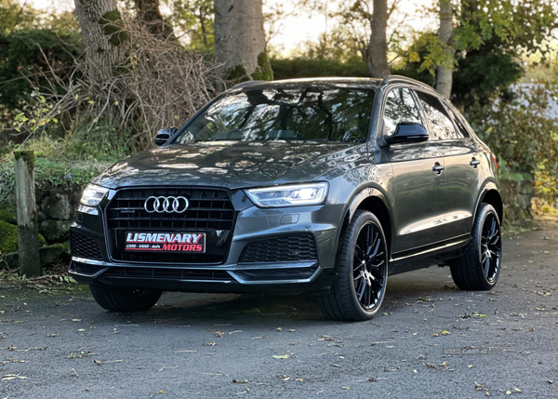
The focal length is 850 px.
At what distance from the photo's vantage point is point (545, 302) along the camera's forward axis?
23.6 feet

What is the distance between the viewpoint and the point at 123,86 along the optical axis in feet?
36.0

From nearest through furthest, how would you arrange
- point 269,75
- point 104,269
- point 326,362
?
point 326,362 → point 104,269 → point 269,75

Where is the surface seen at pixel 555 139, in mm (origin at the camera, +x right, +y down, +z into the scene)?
(5324, -1145, 16312)

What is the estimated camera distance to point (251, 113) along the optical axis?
696 centimetres

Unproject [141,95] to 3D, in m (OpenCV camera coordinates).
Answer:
(-1.76, -1.34, 10.88)

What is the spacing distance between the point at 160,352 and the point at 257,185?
121 cm

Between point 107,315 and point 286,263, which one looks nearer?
point 286,263

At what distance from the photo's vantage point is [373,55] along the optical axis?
47.9 ft

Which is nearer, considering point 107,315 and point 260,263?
point 260,263

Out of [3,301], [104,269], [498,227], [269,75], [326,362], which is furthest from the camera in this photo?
[269,75]

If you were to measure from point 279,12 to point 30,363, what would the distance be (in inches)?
665

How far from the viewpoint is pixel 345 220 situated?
570cm

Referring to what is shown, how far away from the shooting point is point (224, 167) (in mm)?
5703

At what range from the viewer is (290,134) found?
658 centimetres

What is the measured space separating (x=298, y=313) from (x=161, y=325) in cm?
108

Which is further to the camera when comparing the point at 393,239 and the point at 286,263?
the point at 393,239

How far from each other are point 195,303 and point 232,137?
57.3 inches

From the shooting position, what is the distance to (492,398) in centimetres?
409

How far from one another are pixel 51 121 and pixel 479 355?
7.81 m

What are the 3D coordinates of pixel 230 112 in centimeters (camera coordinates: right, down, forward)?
(-41, -73, 712)

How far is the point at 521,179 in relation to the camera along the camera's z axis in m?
14.9

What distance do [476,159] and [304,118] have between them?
2.16 metres
